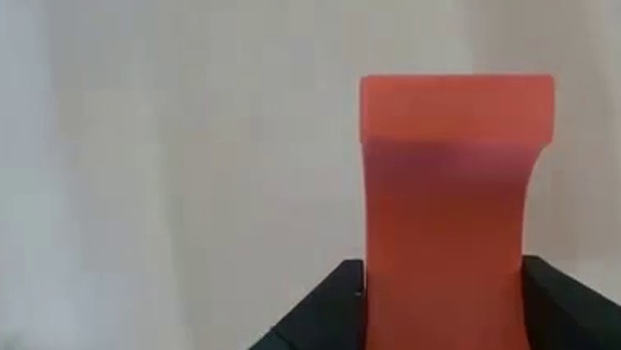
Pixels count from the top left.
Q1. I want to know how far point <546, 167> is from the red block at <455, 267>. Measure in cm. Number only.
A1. 12.3

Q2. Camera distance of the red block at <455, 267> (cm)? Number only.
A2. 9.2

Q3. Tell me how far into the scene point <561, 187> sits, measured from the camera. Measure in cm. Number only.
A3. 19.3

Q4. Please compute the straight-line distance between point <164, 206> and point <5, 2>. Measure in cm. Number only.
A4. 12.8

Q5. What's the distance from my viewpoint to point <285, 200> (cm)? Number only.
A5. 22.9

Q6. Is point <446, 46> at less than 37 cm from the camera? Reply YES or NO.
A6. YES

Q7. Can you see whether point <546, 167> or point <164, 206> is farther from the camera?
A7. point <164, 206>

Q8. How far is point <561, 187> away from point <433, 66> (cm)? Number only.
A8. 7.0

